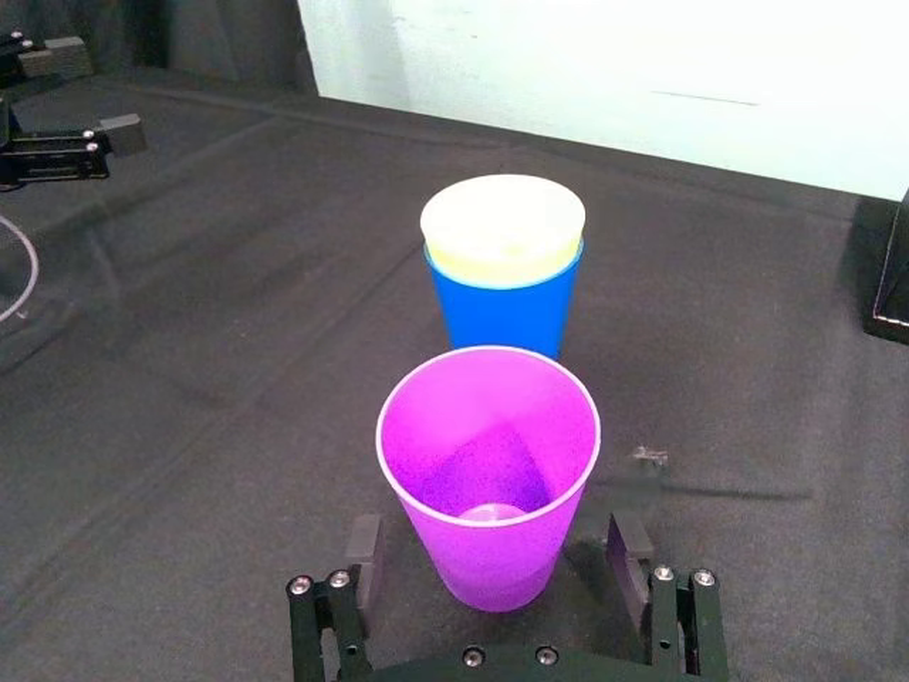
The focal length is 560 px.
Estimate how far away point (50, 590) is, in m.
0.22
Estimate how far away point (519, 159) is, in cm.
45.0
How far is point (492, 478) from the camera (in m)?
0.22
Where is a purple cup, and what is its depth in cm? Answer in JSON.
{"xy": [490, 469], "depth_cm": 21.6}
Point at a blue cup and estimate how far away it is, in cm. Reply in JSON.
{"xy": [504, 306], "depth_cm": 20.9}
